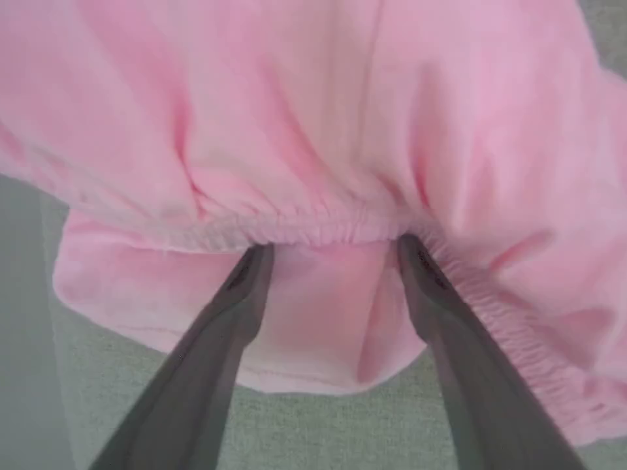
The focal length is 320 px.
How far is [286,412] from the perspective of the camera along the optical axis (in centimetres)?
14.0

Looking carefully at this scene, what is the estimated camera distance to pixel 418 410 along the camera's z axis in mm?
126

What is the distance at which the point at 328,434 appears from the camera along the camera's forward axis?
5.39 inches

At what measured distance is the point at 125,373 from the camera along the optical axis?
15.4 centimetres

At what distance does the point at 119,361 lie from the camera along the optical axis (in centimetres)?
15.3

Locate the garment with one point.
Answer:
(324, 123)

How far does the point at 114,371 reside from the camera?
15.5 centimetres

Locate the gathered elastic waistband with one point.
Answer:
(311, 228)

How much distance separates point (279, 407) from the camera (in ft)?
0.461
